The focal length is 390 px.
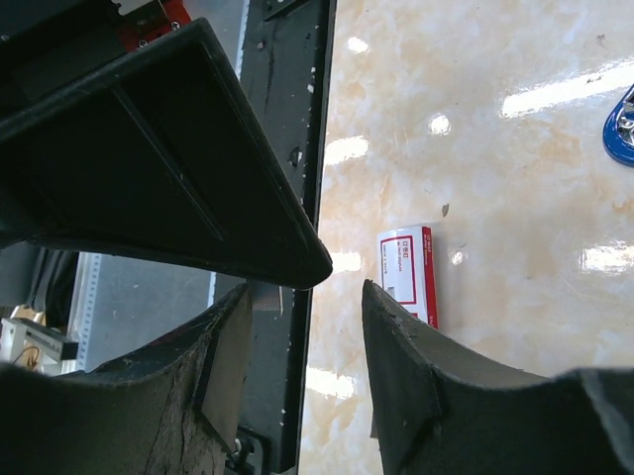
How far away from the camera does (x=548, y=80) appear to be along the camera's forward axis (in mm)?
220

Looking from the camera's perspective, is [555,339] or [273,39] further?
[273,39]

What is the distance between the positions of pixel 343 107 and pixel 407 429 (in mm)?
291

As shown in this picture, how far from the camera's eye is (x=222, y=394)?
9.9cm

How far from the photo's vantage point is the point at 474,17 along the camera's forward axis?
0.848 feet

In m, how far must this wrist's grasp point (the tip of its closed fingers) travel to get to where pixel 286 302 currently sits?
0.193

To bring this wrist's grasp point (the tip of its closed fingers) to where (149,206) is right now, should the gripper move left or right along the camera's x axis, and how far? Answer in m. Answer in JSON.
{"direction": "left", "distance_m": 0.040}

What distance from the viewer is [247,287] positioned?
0.141 m

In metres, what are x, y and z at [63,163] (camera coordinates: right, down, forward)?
(-0.060, -0.018, 0.091)

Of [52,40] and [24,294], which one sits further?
[24,294]

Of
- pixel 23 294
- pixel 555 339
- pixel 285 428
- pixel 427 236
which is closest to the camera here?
pixel 555 339

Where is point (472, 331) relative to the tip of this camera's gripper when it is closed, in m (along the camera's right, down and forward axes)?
(0.095, 0.033, 0.080)

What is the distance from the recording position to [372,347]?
0.121m

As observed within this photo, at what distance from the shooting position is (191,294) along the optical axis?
439 mm

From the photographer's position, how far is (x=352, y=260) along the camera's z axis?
0.978 ft

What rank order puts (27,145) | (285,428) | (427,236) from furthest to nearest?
(285,428) → (427,236) → (27,145)

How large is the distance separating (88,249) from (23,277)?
117.4 cm

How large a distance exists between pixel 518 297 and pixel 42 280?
1.170 metres

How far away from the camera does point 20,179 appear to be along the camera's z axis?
8.9 cm

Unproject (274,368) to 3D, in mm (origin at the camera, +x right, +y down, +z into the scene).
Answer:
(-36, 110, 334)

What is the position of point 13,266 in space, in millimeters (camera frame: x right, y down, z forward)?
(-792, 68, 1001)

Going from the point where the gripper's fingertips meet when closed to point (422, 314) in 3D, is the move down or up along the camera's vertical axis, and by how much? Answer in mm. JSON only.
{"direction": "down", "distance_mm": 24}

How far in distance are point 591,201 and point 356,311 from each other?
0.162 m

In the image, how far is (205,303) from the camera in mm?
418

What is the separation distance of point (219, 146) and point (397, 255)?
170 millimetres
